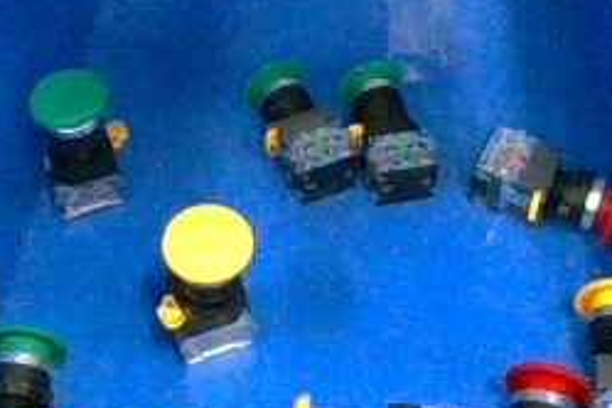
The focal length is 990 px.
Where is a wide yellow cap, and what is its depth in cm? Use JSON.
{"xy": [210, 244], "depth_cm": 43.0}
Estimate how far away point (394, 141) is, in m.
0.53
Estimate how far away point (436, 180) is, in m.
0.52
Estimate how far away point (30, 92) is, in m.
0.49
